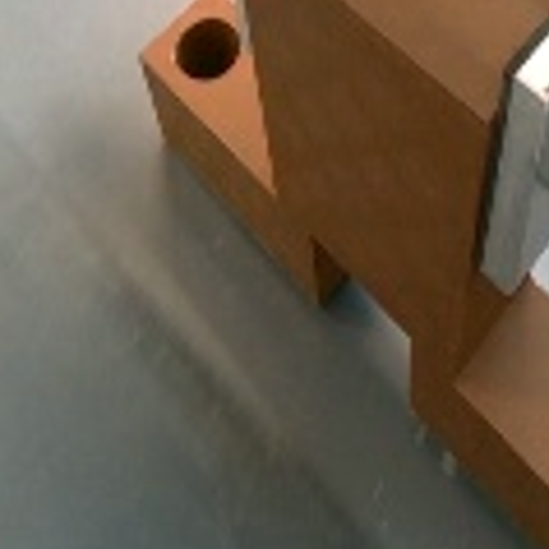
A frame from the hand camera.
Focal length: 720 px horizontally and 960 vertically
Between pixel (71, 380) and pixel (66, 131), the more distant from the lens is pixel (66, 131).
The range from the camera to pixel (154, 482) is 7 inches.
Taking depth into account, pixel (329, 11) and pixel (339, 426) are 4 inches apart.
Seen from the camera, pixel (389, 380) lies at a depth of 8 inches.
